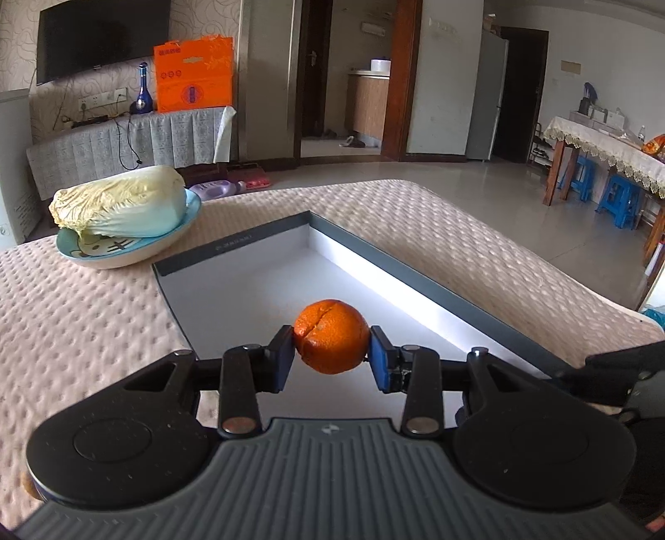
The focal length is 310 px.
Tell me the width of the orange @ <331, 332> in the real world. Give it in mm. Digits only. 35
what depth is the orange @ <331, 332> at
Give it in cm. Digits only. 13.9
